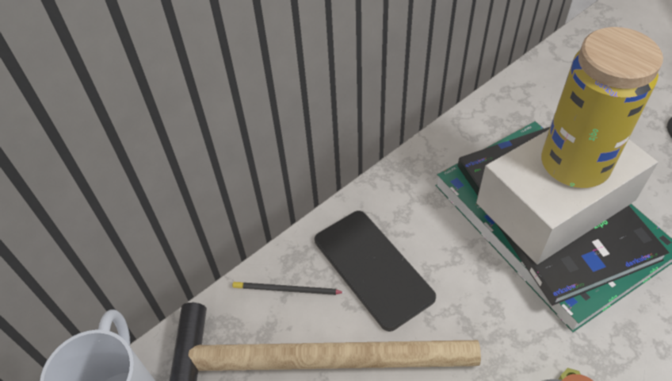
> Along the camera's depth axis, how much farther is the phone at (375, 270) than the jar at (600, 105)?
15.4 centimetres.
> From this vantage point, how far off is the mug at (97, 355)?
58.0 centimetres.
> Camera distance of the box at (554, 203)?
60.4 centimetres.
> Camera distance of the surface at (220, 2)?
65.7 centimetres.
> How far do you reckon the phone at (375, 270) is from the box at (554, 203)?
20.0 centimetres.
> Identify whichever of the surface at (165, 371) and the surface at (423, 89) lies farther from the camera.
The surface at (423, 89).
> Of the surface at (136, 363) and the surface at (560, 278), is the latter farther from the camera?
Yes.
